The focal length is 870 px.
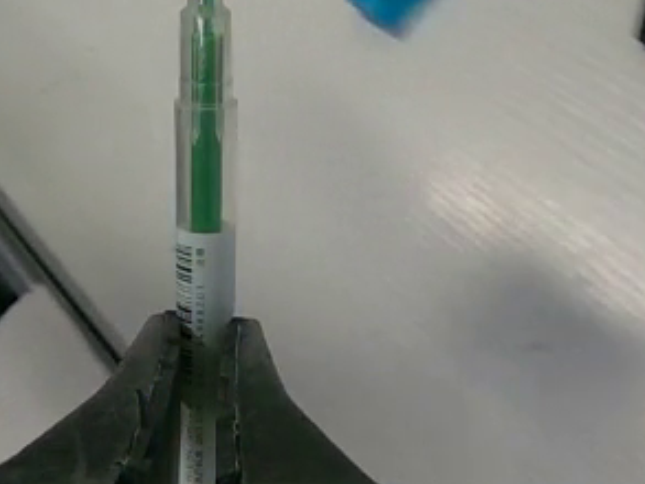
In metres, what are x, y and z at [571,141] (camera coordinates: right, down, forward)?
(0.085, -0.035, 0.306)

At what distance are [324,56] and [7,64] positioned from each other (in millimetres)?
209

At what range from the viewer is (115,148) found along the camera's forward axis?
41.2 centimetres

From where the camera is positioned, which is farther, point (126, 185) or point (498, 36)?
point (126, 185)

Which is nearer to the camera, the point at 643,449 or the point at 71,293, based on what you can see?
the point at 643,449

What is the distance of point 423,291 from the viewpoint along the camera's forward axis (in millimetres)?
314

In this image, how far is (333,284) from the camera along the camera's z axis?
33.2cm

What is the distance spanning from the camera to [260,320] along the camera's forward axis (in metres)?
0.342

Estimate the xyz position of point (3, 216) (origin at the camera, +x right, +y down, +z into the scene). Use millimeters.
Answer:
(-166, -13, 436)

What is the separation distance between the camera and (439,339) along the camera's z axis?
305 millimetres

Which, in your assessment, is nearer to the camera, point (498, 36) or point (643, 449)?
point (643, 449)

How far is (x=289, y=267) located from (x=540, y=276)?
9.8cm

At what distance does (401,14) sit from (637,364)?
163mm

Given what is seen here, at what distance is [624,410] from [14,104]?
34.7cm

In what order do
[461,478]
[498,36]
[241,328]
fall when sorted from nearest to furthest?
[241,328] < [461,478] < [498,36]

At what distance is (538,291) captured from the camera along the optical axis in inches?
11.59

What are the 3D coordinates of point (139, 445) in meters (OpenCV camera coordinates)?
(-0.019, 0.021, 0.088)

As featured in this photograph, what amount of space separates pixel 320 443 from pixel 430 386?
0.704 ft

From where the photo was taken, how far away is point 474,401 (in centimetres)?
29.3

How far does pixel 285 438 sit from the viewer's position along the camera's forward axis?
0.300 feet

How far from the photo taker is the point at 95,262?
394 millimetres

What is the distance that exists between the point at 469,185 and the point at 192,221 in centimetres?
20.2

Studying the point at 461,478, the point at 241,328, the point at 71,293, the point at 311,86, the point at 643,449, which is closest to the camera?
the point at 241,328
